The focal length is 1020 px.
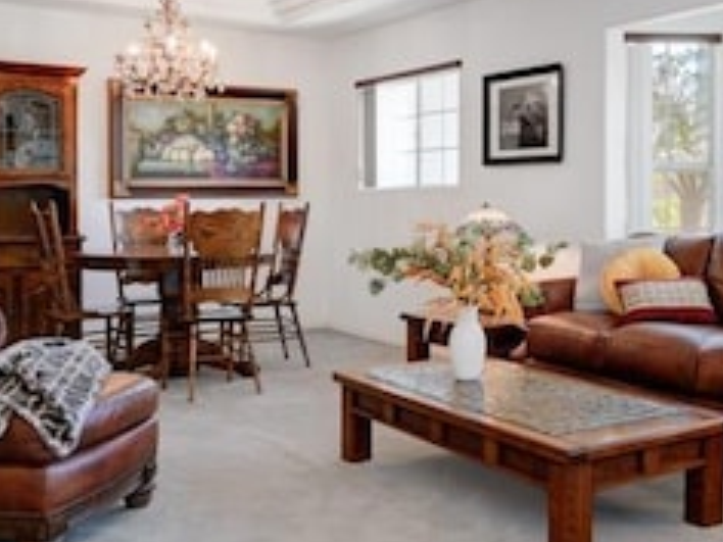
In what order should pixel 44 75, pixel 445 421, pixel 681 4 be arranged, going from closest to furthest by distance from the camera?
pixel 445 421
pixel 681 4
pixel 44 75

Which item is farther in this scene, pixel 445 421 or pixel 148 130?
pixel 148 130

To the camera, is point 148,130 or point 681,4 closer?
point 681,4

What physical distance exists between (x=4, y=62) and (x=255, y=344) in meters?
2.55

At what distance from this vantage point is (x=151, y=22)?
696cm

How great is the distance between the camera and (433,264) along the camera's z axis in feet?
12.7

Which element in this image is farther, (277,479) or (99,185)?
(99,185)

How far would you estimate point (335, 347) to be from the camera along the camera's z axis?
24.6 ft

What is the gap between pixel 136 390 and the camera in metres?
3.62

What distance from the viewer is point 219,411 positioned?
536 cm

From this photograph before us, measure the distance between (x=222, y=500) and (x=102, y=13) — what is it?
4.75 metres

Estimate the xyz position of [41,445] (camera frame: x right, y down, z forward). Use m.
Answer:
(-0.91, 0.51, 3.21)

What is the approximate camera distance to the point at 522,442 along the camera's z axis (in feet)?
10.3

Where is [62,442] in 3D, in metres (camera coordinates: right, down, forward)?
(-0.86, 0.50, 3.22)

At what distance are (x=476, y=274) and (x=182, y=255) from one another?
8.55ft

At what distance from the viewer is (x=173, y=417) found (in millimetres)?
5255

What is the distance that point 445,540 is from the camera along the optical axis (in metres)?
3.30

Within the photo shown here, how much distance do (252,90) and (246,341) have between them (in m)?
2.71

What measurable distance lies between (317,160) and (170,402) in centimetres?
332

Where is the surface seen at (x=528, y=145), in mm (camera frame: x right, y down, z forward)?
(1041, -778, 6178)

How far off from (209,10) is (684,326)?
466 cm

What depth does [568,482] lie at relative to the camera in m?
2.97

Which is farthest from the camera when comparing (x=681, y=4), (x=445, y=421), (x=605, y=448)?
(x=681, y=4)
